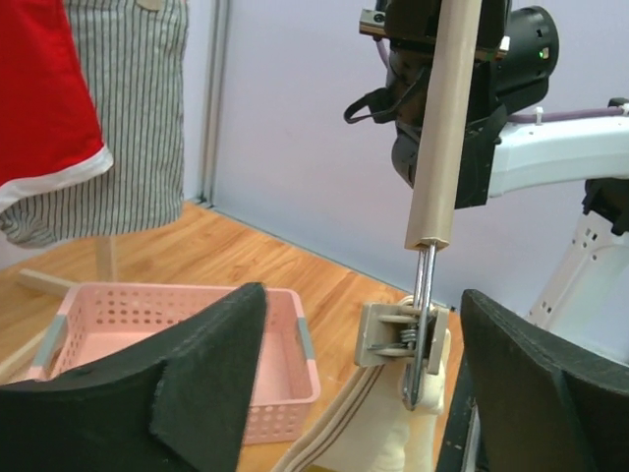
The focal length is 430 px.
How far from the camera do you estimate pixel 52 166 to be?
15.75 inches

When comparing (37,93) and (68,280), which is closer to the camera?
(37,93)

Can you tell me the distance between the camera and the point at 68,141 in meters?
0.397

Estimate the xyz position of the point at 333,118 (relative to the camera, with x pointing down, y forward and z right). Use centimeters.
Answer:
(-24.2, 87.9, 4.2)

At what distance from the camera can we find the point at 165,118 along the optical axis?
1.507ft

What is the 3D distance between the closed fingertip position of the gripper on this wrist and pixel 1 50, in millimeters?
348

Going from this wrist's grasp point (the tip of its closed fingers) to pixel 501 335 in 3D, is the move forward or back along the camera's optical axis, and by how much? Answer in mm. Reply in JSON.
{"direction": "back", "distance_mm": 51}

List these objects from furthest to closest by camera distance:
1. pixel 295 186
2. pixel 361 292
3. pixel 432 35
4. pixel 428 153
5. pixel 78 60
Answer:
pixel 295 186 > pixel 361 292 > pixel 78 60 > pixel 432 35 > pixel 428 153

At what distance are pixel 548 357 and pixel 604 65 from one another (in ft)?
2.450

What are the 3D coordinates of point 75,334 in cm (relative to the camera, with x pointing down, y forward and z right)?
(12.4, 56.5, -29.8)

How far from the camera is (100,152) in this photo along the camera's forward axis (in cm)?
42.6

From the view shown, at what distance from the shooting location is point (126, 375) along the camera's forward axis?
7.4 cm

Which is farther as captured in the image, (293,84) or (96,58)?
(293,84)

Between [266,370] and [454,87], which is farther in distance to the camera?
[266,370]

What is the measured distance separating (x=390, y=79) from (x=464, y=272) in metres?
0.659

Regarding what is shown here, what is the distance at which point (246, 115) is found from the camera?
0.970 metres

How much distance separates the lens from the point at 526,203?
0.764 m

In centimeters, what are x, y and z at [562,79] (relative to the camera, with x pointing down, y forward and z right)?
(-26.0, 65.7, 41.0)

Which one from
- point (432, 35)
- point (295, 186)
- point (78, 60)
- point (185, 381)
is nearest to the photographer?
point (185, 381)

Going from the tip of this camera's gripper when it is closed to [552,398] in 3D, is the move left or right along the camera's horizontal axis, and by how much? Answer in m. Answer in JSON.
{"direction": "right", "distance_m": 0.026}

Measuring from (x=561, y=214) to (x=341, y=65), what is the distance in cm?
50.9

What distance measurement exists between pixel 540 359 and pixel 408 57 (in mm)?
221

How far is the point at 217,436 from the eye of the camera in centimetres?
10.8

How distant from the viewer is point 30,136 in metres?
0.378

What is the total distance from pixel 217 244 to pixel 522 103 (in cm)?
67.4

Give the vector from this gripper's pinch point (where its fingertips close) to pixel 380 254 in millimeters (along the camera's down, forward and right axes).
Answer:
(21, 797, 135)

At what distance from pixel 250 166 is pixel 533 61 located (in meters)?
0.781
